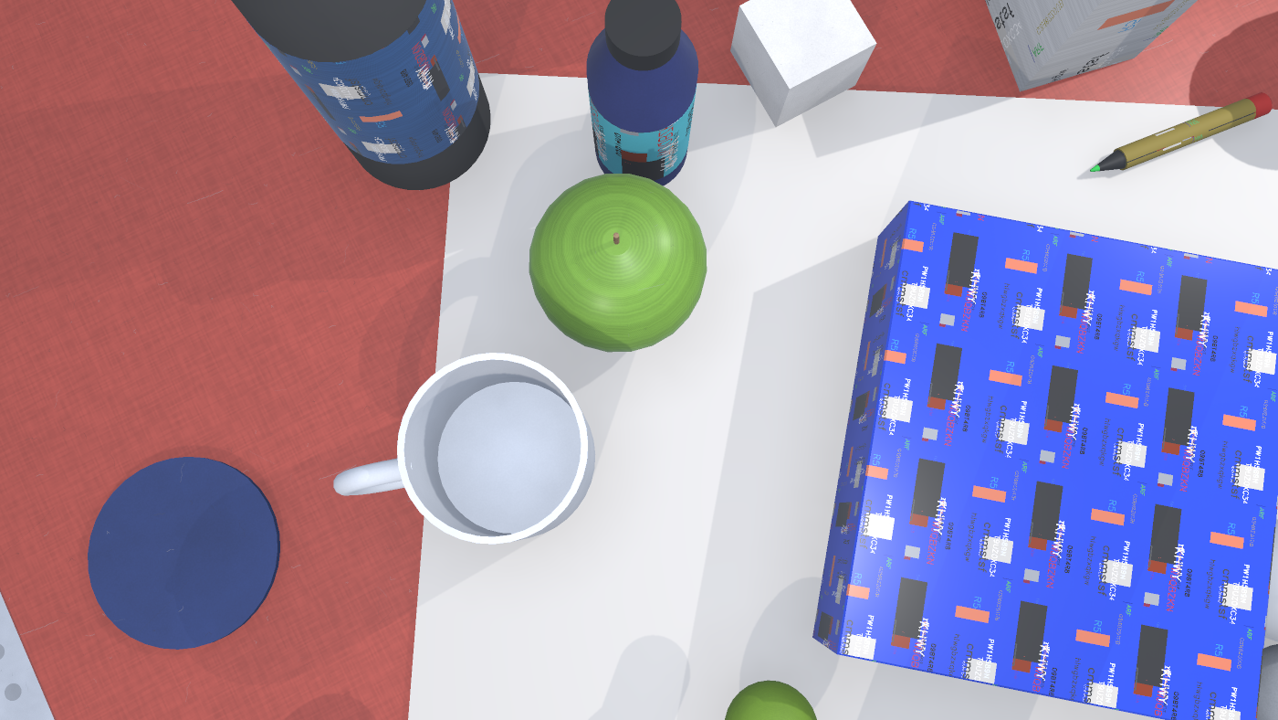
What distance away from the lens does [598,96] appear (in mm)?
430

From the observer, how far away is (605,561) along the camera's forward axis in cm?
49.6

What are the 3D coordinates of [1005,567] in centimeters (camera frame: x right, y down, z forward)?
(15.8, 8.9, 43.5)

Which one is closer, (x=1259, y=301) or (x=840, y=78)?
(x=1259, y=301)

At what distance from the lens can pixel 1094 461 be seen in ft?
1.45

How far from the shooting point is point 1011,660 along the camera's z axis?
0.43m

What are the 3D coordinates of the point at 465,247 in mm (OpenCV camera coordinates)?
(-89, -58, 520)

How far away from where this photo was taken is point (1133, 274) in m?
0.46

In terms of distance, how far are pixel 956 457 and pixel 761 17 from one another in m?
0.23

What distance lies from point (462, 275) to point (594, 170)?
0.287ft

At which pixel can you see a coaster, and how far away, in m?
(183, 553), 0.495 m

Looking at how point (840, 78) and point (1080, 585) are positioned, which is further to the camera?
point (840, 78)

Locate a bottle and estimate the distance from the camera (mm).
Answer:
(642, 90), 415 mm

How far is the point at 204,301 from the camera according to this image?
518 millimetres

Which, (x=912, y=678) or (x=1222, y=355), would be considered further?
(x=912, y=678)

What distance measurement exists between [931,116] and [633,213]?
0.622 ft

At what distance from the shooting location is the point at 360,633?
1.618 ft

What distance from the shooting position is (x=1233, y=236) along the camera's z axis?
20.54 inches

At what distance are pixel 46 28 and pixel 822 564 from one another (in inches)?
19.46
